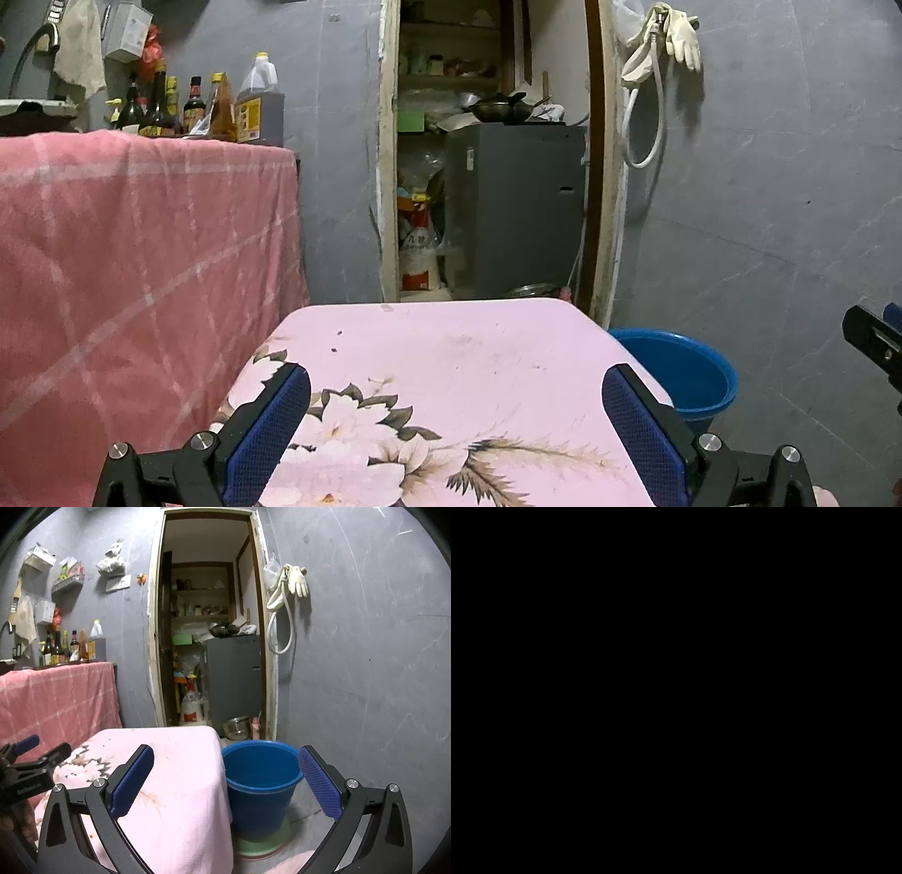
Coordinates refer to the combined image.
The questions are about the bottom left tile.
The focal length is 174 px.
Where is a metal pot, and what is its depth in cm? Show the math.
Position in the image: (238, 726)
Endpoints: (224, 731), (251, 727)
Apparent span = √((251 - 224)² + (731 - 727)²) = 27 px
Real span ≈ 19.6 cm
Distance = focal length · real span / apparent span = 174 · 19.6 / 27 = 126.3 cm
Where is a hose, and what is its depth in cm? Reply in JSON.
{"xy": [290, 619], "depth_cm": 85.6}
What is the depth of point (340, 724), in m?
0.637
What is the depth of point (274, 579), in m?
0.822
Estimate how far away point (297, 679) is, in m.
0.981
